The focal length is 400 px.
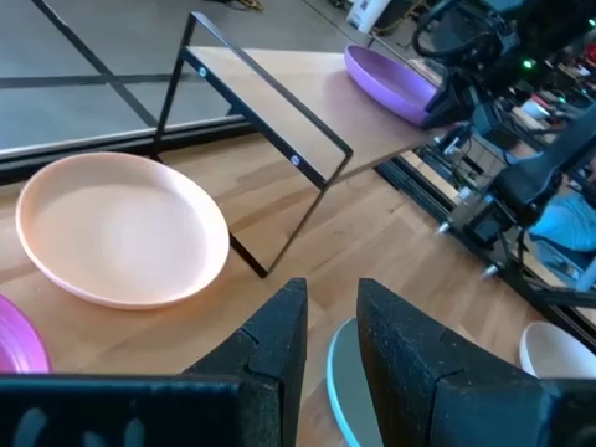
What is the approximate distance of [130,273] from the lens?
36.2cm

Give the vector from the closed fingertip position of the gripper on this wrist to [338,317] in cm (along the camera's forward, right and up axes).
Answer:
(33.9, 3.4, -8.5)

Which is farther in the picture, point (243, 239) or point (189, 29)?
point (243, 239)

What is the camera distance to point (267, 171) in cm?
58.2

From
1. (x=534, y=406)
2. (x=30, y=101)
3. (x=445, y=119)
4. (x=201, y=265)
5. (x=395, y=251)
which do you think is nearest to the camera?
(x=534, y=406)

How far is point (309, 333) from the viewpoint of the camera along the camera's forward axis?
0.413 m

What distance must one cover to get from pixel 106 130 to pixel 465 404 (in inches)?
80.44

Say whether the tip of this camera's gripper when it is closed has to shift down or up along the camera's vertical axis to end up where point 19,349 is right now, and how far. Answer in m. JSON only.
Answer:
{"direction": "down", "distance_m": 0.063}

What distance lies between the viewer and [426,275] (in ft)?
1.944

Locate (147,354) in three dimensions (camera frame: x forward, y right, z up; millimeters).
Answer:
(320, -121, -105)

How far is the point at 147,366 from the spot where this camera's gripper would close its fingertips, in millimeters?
258

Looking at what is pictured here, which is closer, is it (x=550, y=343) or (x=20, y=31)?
(x=550, y=343)

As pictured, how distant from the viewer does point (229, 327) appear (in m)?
0.373

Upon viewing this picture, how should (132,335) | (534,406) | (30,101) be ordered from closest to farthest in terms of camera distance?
(534,406), (132,335), (30,101)

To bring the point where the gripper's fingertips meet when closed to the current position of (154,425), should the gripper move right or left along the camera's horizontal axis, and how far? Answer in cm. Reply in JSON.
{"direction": "left", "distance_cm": 2.4}

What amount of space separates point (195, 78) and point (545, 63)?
97.80 inches

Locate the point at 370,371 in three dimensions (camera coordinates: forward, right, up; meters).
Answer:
(0.089, 0.016, -0.033)

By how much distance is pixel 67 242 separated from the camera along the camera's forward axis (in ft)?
1.160

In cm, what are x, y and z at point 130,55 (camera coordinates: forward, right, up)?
(240.9, -100.1, 100.8)

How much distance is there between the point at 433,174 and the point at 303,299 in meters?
0.805

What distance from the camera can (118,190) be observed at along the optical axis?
0.421m

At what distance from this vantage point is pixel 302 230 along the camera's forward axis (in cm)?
52.6

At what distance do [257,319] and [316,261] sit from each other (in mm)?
420

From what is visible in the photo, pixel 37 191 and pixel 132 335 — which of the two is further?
pixel 37 191

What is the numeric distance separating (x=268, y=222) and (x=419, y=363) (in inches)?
17.47

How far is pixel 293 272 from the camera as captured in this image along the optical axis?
464mm

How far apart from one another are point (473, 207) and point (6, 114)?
5.841ft
